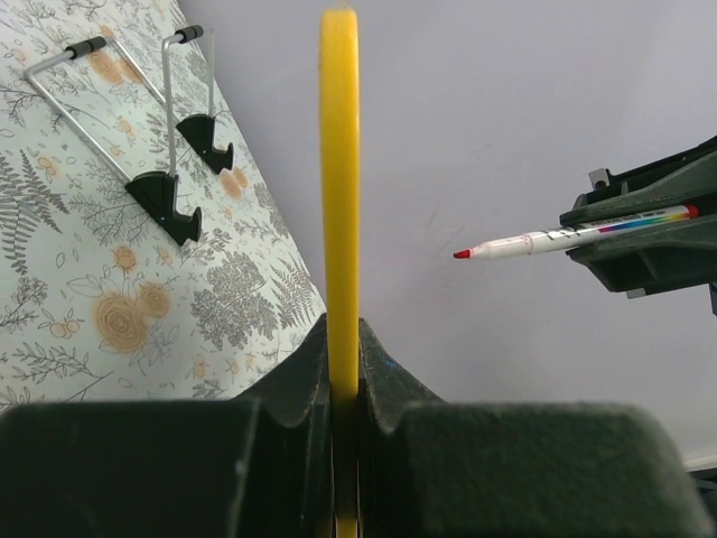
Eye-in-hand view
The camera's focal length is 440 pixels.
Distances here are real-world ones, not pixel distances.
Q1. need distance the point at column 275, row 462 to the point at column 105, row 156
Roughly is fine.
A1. The point at column 105, row 156 lies at a distance from the point at column 275, row 462 of about 15 inches.

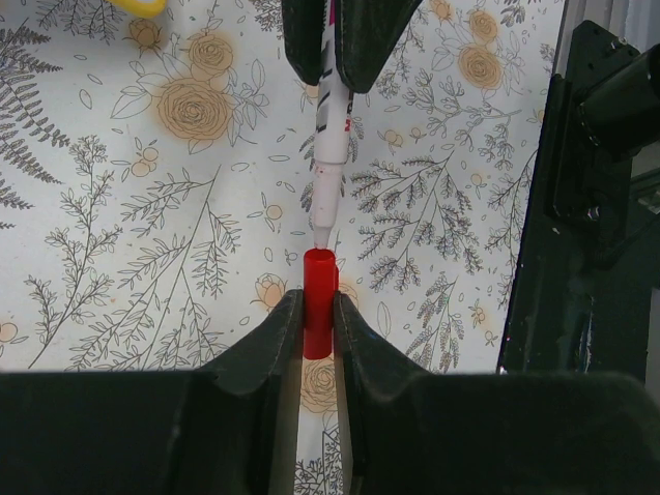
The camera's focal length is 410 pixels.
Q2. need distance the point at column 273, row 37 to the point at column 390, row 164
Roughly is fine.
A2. The point at column 390, row 164 lies at a distance from the point at column 273, row 37 of about 4 inches.

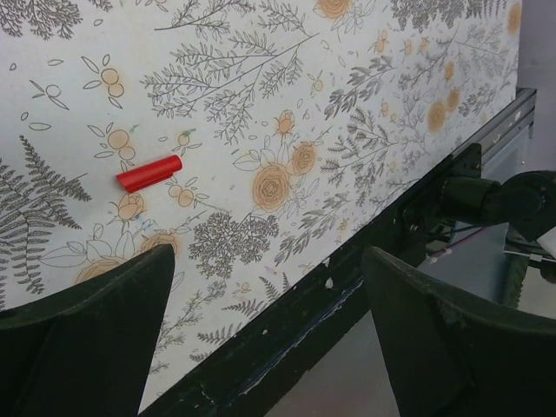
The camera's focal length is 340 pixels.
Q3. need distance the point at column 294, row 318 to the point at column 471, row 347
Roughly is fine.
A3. The point at column 471, row 347 lies at a distance from the point at column 294, row 318 of about 12 inches.

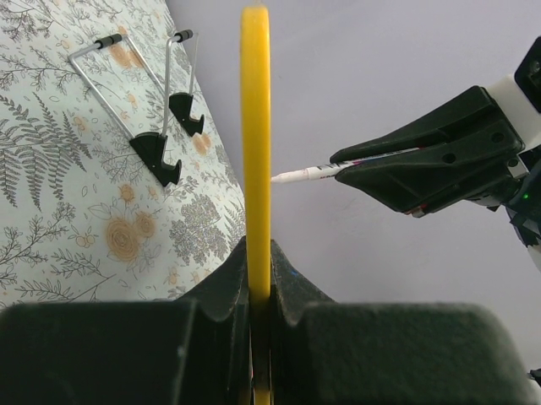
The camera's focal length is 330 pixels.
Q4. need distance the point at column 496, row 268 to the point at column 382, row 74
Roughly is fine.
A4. The point at column 382, row 74 lies at a distance from the point at column 496, row 268 of about 17 inches.

